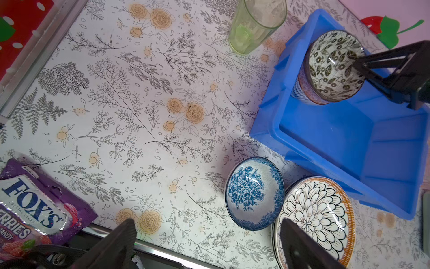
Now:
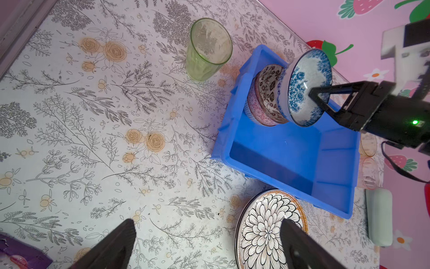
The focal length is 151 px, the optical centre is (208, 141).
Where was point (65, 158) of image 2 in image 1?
[112, 120]
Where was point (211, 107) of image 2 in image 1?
[252, 82]
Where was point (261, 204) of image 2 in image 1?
[301, 192]
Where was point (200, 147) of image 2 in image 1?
[238, 123]
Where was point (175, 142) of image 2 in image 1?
[214, 116]
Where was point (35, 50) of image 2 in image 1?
[91, 14]
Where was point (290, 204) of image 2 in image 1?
[335, 196]
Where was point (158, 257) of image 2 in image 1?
[191, 229]
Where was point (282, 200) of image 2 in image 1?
[325, 190]
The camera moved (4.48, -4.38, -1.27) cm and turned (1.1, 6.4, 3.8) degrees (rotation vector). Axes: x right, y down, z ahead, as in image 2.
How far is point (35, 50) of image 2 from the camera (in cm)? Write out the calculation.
In image 1: (91, 14)
Lens distortion: small, but non-square pixels can throw off triangulation
Estimated depth ≈ 25.5 cm
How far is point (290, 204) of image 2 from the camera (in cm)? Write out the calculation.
In image 1: (335, 196)
Lens distortion: small
With the camera's turn undone = (335, 196) rotated by (-1.1, -6.4, -3.8) degrees = (312, 187)
Parallax in x = 312 - 290 = 22 px
Pixels from centre = 312 - 208 = 104 px
Depth = (focal length · move right - pixels from centre · move ahead) / parallax = (151 · 4.48 - 104 · (-1.27)) / 22 = (676.48 - (-132.08)) / 22 = 808.56 / 22 = 36.8 cm
